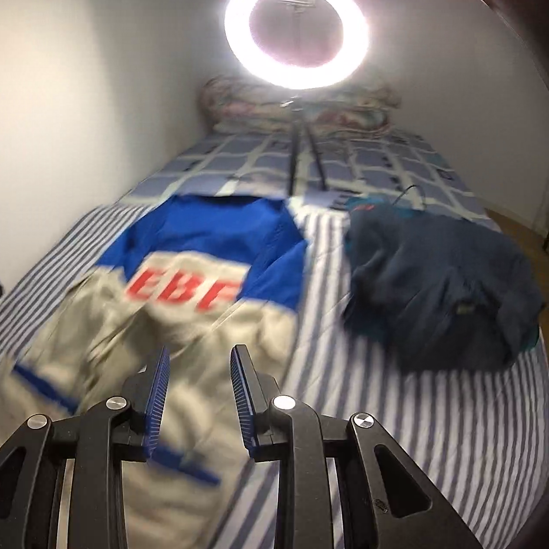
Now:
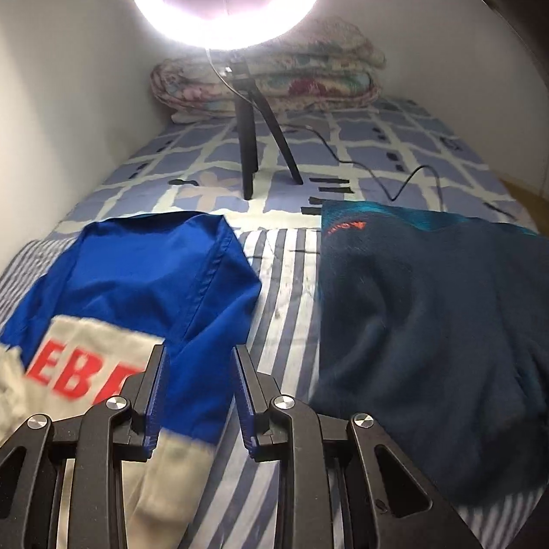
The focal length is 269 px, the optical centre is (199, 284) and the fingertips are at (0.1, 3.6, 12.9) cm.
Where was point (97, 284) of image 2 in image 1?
[191, 232]
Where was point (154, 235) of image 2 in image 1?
[229, 207]
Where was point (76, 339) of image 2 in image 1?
[176, 265]
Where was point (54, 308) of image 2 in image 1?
[150, 247]
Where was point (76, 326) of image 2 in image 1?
[175, 258]
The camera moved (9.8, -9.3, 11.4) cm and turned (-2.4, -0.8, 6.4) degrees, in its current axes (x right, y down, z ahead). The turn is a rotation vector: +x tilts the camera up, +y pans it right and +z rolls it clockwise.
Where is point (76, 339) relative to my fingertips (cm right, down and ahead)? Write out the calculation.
Match in image 1: (176, 265)
Lens distortion: too large to triangulate
Depth ~ 25.1 cm
Right of the camera ~ -12.6 cm
Down from the camera ~ 5.6 cm
From the fingertips = (right, down, depth) - fingertips = (-12.6, 5.6, 25.1) - (0.1, 3.6, 12.9) = (-12.7, 2.0, 12.2) cm
Between the fingers? no
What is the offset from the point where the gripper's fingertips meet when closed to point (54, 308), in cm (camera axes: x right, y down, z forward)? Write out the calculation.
Match in image 1: (150, 247)
Lens distortion: too large to triangulate
Depth ~ 29.0 cm
Right of the camera ~ -17.4 cm
Down from the camera ~ 3.0 cm
From the fingertips = (right, down, depth) - fingertips = (-17.4, 3.0, 29.0) - (0.1, 3.6, 12.9) = (-17.5, -0.6, 16.1) cm
Between the fingers? no
